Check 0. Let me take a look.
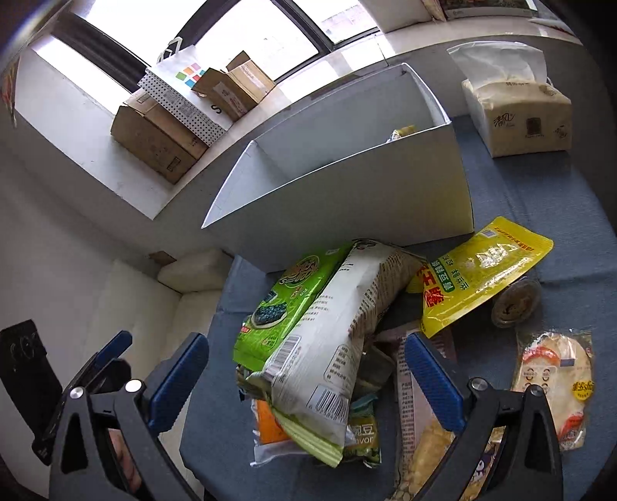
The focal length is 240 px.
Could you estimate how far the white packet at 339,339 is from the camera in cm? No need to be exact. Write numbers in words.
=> thirteen centimetres
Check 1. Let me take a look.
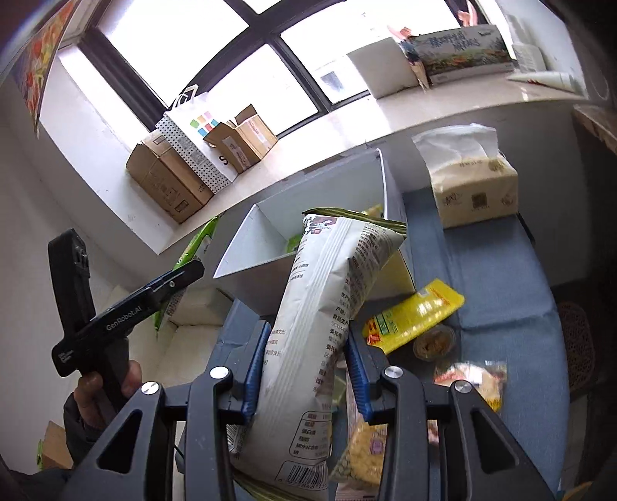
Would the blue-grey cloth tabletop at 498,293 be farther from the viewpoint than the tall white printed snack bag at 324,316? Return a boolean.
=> true
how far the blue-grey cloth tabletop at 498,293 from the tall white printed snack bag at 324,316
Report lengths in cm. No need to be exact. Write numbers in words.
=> twenty-five centimetres
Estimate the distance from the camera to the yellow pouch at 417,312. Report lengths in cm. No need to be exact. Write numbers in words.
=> twenty-four centimetres
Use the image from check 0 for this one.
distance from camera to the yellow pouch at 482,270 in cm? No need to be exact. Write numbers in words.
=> fourteen centimetres
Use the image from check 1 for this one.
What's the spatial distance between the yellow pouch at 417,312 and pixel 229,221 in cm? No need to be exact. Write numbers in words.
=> fifty-three centimetres
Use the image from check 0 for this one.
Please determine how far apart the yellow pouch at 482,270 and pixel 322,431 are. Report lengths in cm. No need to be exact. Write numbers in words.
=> fifteen centimetres
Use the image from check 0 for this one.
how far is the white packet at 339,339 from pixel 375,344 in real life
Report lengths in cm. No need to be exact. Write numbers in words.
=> eight centimetres
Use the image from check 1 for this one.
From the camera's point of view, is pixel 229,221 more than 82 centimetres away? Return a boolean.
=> false
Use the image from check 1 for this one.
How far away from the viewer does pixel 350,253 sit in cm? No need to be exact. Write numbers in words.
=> eleven centimetres
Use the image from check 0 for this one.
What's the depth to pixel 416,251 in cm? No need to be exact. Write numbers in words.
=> twenty-two centimetres
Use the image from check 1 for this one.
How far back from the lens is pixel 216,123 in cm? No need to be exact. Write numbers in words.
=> eighty-two centimetres
